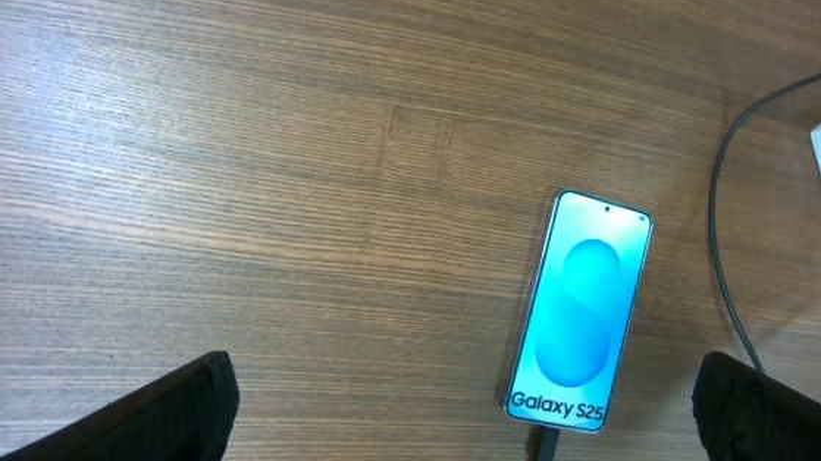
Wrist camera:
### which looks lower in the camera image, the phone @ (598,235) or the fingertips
In the camera image, the fingertips appear lower than the phone @ (598,235).

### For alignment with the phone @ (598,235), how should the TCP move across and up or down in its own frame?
It's 8.2cm right and 7.6cm down in the gripper's frame.

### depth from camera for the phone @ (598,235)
30.4cm from the camera.

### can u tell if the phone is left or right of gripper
Hmm, right.

